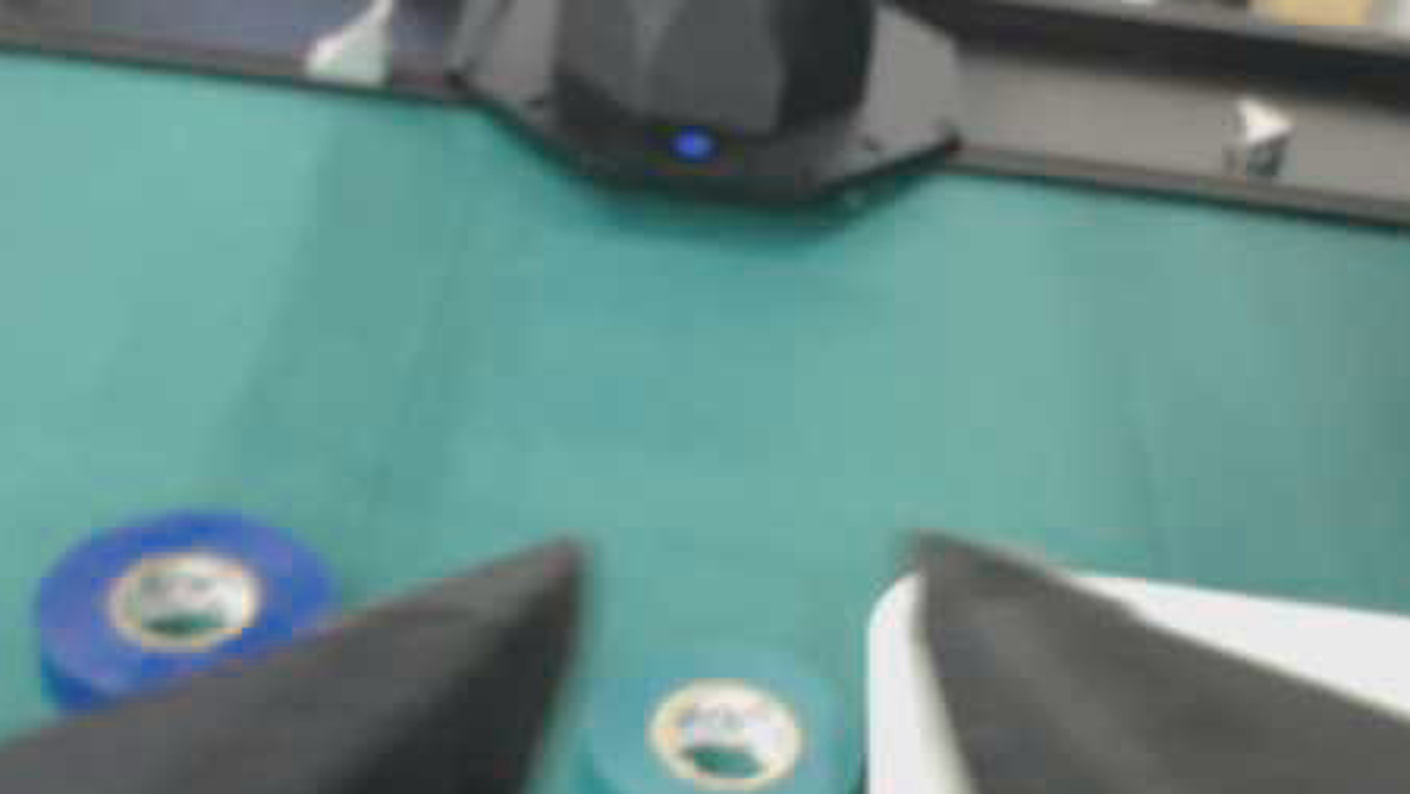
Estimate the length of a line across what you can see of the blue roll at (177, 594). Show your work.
Actual size ≈ 7.1 cm
Opposite edges: (39, 639), (311, 552)
Size in the image = √((311 - 39)² + (639 - 552)²) = 286 px
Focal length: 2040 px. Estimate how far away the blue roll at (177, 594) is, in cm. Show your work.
Distance = focal length × actual size / size in the image = 2040 × 7.1 / 286 = 50.6 cm
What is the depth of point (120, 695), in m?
0.11
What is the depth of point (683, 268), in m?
0.70
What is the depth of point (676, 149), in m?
0.73
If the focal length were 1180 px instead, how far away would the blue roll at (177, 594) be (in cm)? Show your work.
Distance = focal length × actual size / size in the image = 1180 × 7.1 / 286 = 29.3 cm
